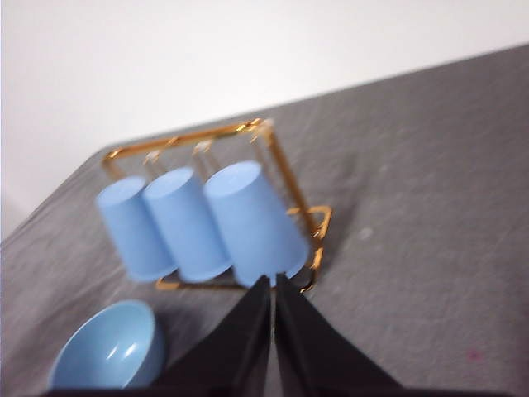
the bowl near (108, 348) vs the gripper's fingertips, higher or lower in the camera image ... lower
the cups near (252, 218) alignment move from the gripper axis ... 1.7 cm left, 6.7 cm down
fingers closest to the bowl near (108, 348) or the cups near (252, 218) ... the cups
